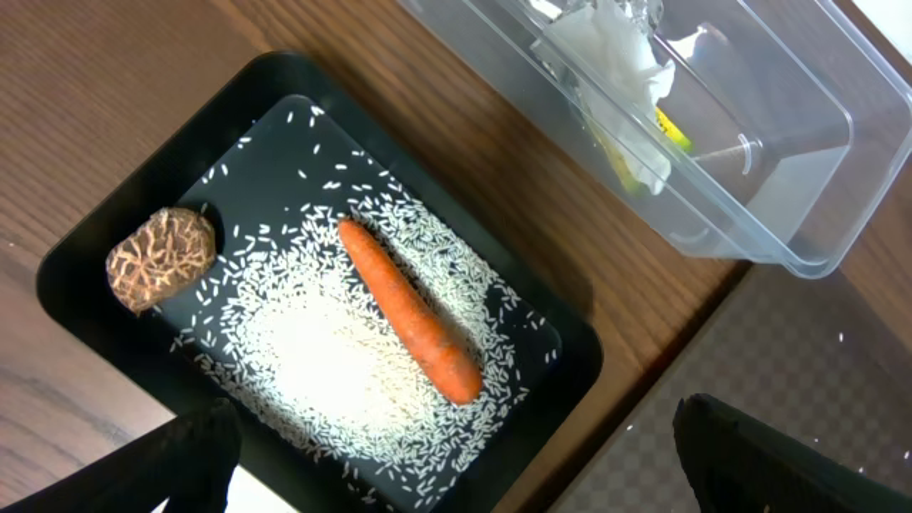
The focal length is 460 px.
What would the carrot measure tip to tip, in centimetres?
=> 14
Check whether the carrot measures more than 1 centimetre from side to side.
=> Yes.
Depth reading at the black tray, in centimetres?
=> 26
